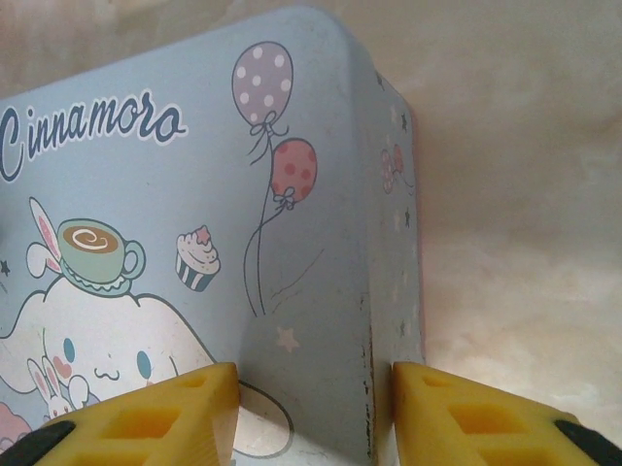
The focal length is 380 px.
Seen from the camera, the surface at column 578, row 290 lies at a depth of 0.12m.
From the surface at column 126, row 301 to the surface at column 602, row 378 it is 0.15m.
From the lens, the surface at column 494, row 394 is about 0.07m away.
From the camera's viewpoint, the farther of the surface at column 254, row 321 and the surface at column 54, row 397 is the surface at column 54, row 397.
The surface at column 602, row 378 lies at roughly 0.12m from the camera.
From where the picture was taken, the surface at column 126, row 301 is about 0.11m away.
